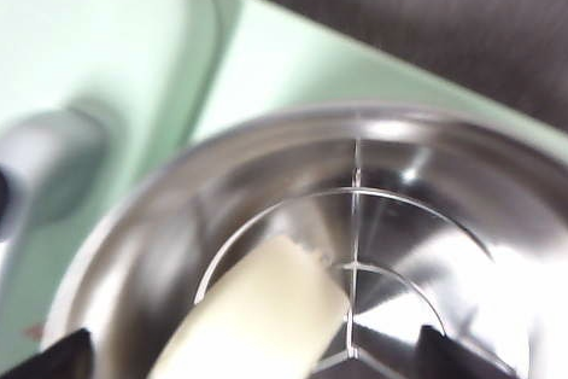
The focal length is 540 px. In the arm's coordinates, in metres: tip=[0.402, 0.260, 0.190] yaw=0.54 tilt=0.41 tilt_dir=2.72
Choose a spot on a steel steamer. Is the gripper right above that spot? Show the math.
Steel steamer: at (426, 264)
Where the gripper would land: (277, 321)
Gap right in the picture ≈ 0.040 m
Gap up in the picture ≈ 0.014 m
Picture right, in the arm's axes = (cos(yaw), sin(yaw)) = (cos(0.54), sin(0.54)) = (0.858, 0.514)
Picture up, in the arm's axes = (-sin(yaw), cos(yaw)) = (-0.514, 0.858)
Move = gap right * picture right + gap up * picture up = 0.040 * (0.858, 0.514) + 0.014 * (-0.514, 0.858) = (0.027, 0.033) m
Target = tip + move = (0.402, 0.260) + (0.027, 0.033) = (0.429, 0.293) m
Distance to move = sqrt(0.027^2 + 0.033^2) = 0.043 m
Lined up (within 0.02 m)? 0.043 >= 0.02, so no
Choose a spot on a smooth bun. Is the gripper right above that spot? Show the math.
Smooth bun: at (233, 367)
Where the gripper would land: (277, 321)
Gap right in the picture ≈ -0.011 m
Gap up in the picture ≈ -0.012 m
Picture right, in the arm's axes = (cos(yaw), sin(yaw)) = (cos(0.54), sin(0.54)) = (0.858, 0.514)
Picture up, in the arm's axes = (-sin(yaw), cos(yaw)) = (-0.514, 0.858)
Move = gap right * picture right + gap up * picture up = -0.011 * (0.858, 0.514) + (-0.012) * (-0.514, 0.858) = (-0.003, -0.016) m
Target = tip + move = (0.402, 0.260) + (-0.003, -0.016) = (0.399, 0.244) m
Distance to move = sqrt((-0.003)^2 + (-0.016)^2) = 0.016 m
Lined up (within 0.02 m)? 0.016 < 0.02, so yes
